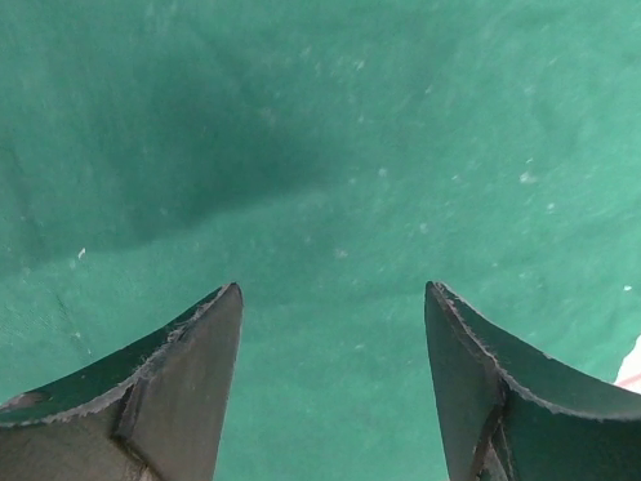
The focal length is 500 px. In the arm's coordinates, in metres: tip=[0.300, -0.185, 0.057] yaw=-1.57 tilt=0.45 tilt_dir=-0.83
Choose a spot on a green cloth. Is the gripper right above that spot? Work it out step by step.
Green cloth: pixel (325, 101)
Where the gripper would land: (298, 215)
Offset right in the picture ≈ 0.011 m
Offset up in the picture ≈ 0.042 m
Picture right, in the arm's axes = (cos(yaw), sin(yaw)) = (cos(-1.57), sin(-1.57)) = (0.001, -1.000)
Picture up, in the arm's axes = (-sin(yaw), cos(yaw)) = (1.000, 0.001)
Move = offset right × picture right + offset up × picture up = 0.011 × (0.001, -1.000) + 0.042 × (1.000, 0.001) = (0.042, -0.011) m
Target = tip + move = (0.300, -0.185) + (0.042, -0.011) = (0.342, -0.196) m
Distance to move = √(0.042² + (-0.011)²) = 0.043 m
Lined up (within 0.02 m)? 0.043 ≥ 0.02, so no
